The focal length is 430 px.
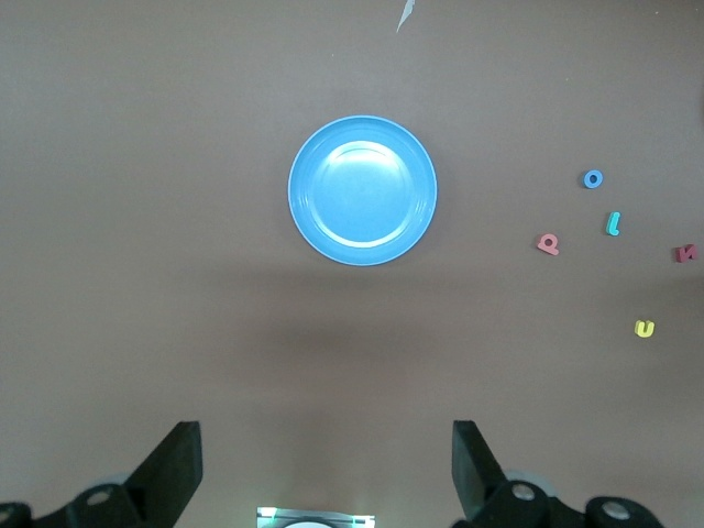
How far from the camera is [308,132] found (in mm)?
572

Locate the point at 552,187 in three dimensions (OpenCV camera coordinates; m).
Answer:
(0.275, -0.113, 0.591)

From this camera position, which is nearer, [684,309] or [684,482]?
[684,309]

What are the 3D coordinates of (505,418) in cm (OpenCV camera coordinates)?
(23.4, 23.4, 66.1)

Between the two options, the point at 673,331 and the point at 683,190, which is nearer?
the point at 683,190

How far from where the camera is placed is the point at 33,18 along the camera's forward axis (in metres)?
0.540

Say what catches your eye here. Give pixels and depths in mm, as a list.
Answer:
- blue plate (364, 190): 582 mm

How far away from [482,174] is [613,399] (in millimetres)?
411

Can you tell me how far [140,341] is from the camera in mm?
631

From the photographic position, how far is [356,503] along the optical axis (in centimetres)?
69.0

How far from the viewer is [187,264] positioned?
1.994ft

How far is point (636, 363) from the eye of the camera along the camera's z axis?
25.44 inches

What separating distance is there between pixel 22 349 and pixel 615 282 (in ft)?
2.903

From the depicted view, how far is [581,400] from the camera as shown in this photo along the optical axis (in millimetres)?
658

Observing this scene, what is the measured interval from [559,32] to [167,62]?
51.1 centimetres

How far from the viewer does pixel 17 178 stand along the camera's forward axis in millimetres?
581

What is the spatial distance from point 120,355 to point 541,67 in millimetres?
721

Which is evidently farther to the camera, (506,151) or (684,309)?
(684,309)
